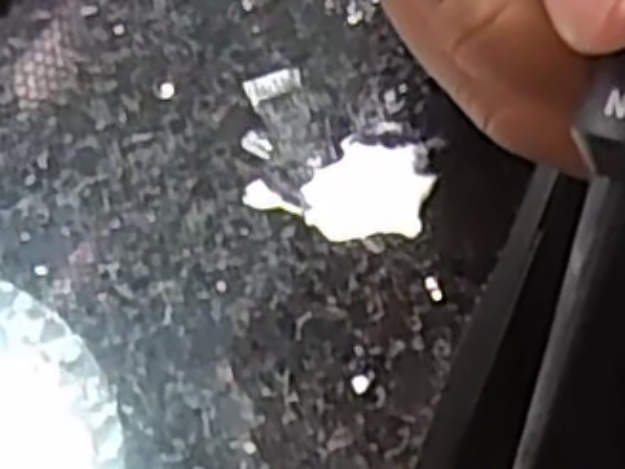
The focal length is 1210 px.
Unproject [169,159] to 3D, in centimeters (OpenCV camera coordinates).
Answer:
(-1.6, -0.9, 13.9)

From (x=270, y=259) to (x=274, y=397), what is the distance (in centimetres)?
1.7

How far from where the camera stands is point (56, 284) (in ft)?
0.417

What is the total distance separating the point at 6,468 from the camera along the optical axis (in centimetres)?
11.4

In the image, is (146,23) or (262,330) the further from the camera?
(146,23)

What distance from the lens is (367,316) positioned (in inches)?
5.03

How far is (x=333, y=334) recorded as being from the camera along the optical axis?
126 mm

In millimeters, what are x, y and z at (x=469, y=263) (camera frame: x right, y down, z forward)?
(17, 3, 133)

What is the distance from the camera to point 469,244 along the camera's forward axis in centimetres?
13.5

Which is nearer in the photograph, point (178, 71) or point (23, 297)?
point (23, 297)

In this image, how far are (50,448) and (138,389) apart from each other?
1.0 centimetres

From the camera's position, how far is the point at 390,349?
0.411 feet

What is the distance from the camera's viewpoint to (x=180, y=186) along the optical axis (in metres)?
0.137

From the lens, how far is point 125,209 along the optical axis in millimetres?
134

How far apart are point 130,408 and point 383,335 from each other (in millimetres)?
27

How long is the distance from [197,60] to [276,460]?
0.056m

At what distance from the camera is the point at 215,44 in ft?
0.498

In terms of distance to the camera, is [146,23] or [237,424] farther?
[146,23]

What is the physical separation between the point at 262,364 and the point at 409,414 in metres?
0.016

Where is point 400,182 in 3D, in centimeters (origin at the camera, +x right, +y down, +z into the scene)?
(1.0, -0.6, 14.0)
